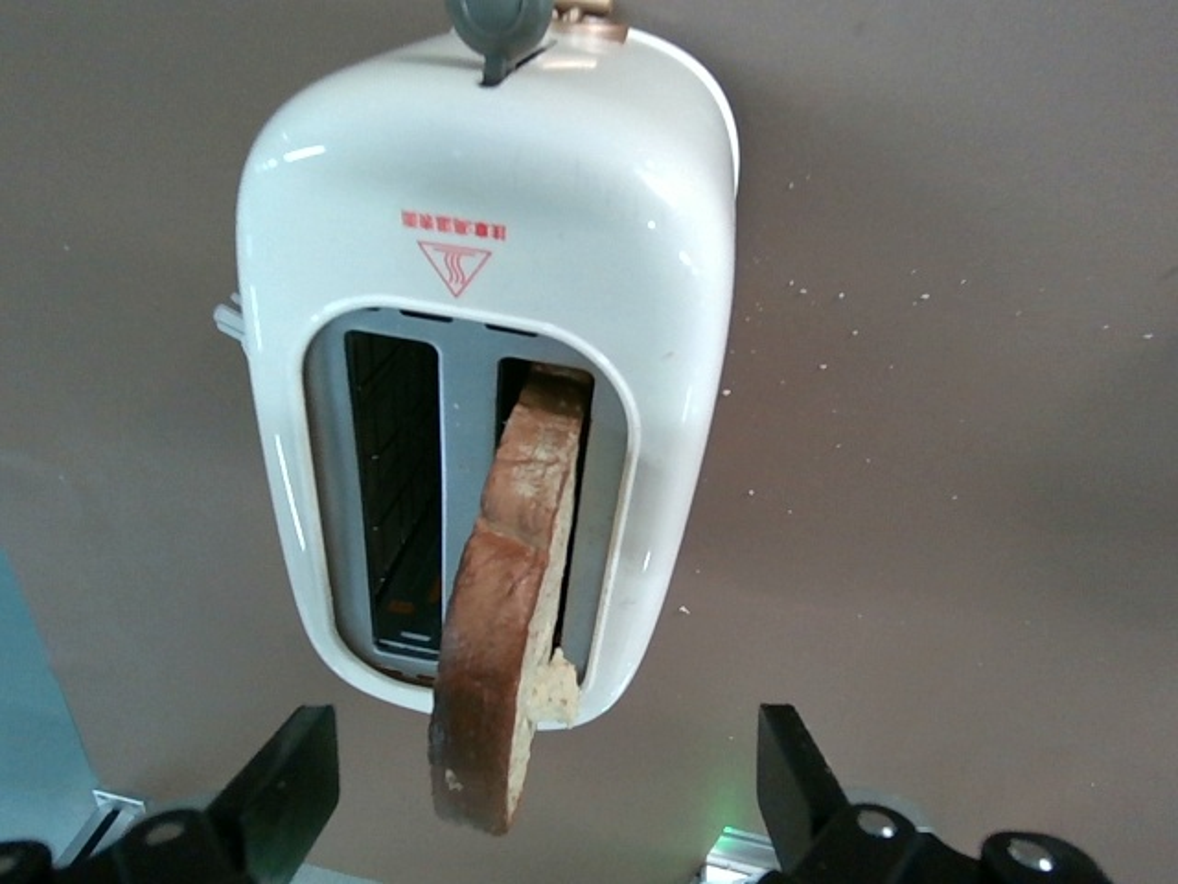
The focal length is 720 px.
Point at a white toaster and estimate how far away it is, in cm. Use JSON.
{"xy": [448, 231], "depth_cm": 15.9}
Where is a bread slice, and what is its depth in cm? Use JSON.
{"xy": [501, 682], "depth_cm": 14.8}
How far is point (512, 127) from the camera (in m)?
0.151
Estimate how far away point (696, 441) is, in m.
0.192
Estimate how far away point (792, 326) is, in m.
0.333
